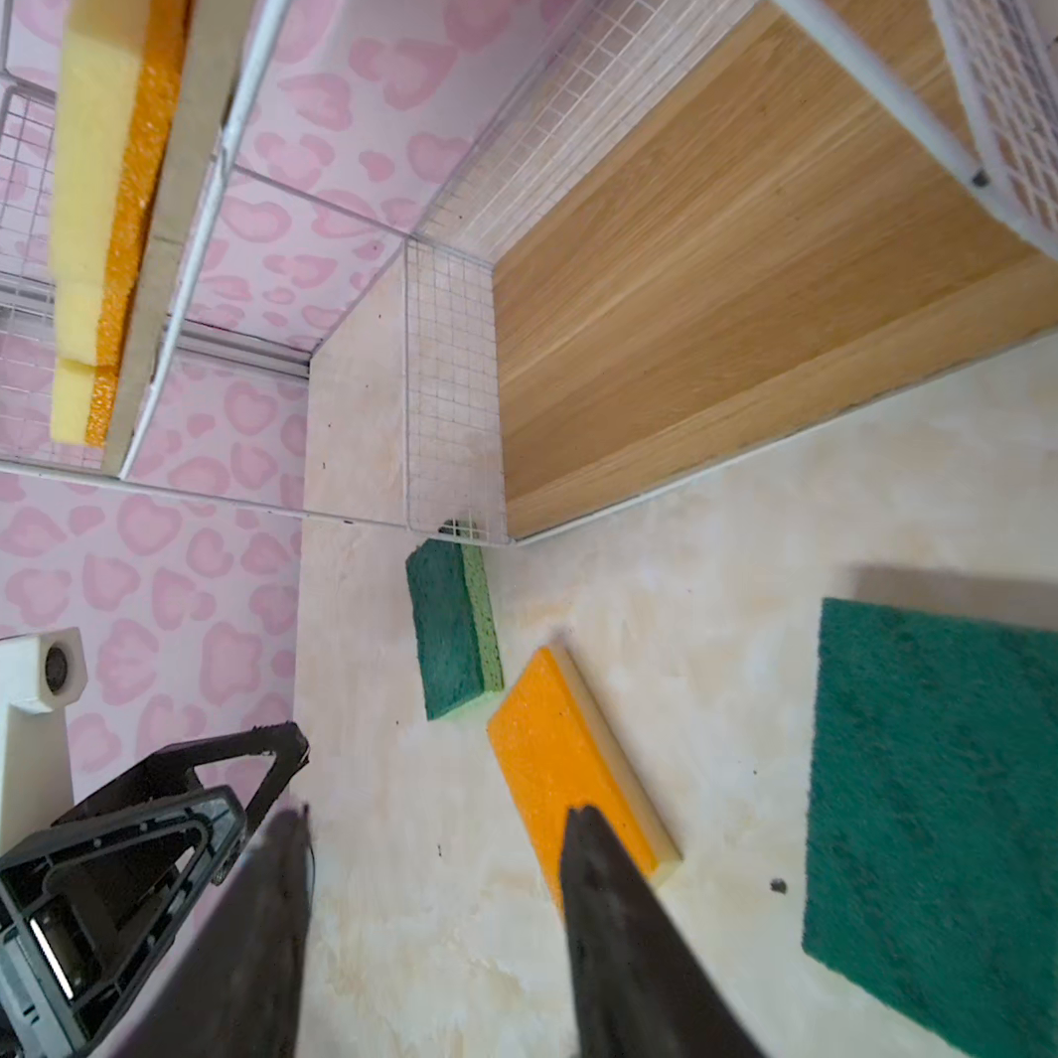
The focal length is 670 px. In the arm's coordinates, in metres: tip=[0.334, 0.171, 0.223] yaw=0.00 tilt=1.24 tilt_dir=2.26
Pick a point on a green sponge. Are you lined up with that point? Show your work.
Green sponge: pixel (956, 707)
Where the gripper would land, going straight down: (1040, 786)
Error right in the picture ≈ -0.016 m
Error up in the picture ≈ 0.019 m
Picture right, in the arm's axes = (cos(yaw), sin(yaw)) = (cos(0.00), sin(0.00)) = (1.000, 0.000)
Picture up, in the arm's axes = (-sin(yaw), cos(yaw)) = (0.000, 1.000)
Move = error right * picture right + error up * picture up = -0.016 * (1.000, 0.000) + 0.019 * (0.000, 1.000) = (-0.016, 0.019) m
Goal = tip + move = (0.334, 0.171) + (-0.016, 0.019) = (0.318, 0.190) m
Distance to move = sqrt((-0.016)^2 + 0.019^2) = 0.025 m
Lined up (within 0.02 m)? 0.025 >= 0.02, so no
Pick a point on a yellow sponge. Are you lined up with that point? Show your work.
Yellow sponge: pixel (558, 753)
Where the gripper would land, going straight down: (1040, 786)
Error right in the picture ≈ -0.205 m
Error up in the picture ≈ 0.003 m
Picture right, in the arm's axes = (cos(yaw), sin(yaw)) = (cos(0.00), sin(0.00)) = (1.000, 0.000)
Picture up, in the arm's axes = (-sin(yaw), cos(yaw)) = (0.000, 1.000)
Move = error right * picture right + error up * picture up = -0.205 * (1.000, 0.000) + 0.003 * (0.000, 1.000) = (-0.205, 0.003) m
Goal = tip + move = (0.334, 0.171) + (-0.205, 0.003) = (0.129, 0.174) m
Distance to move = sqrt((-0.205)^2 + 0.003^2) = 0.205 m
Lined up (within 0.02 m)? 0.205 >= 0.02, so no
